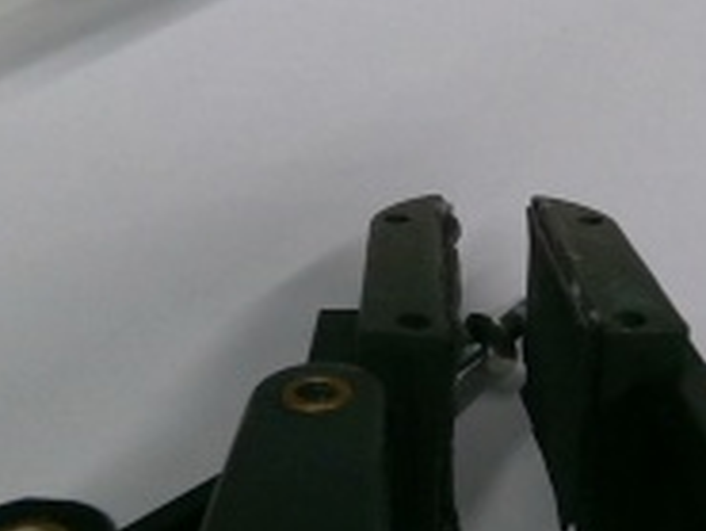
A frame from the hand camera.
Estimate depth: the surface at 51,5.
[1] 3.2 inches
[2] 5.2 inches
[2] 5.2 inches
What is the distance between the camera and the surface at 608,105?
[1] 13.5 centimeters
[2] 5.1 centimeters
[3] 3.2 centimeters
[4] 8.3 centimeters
[1] 13.5 centimeters
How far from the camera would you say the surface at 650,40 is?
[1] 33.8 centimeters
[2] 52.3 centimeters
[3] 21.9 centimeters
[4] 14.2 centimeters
[4] 14.2 centimeters
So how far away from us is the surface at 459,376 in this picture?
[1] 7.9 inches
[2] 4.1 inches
[2] 4.1 inches
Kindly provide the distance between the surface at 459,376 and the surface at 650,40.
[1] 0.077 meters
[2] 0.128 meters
[1] 0.077 meters
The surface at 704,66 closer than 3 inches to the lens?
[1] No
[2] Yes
[1] No
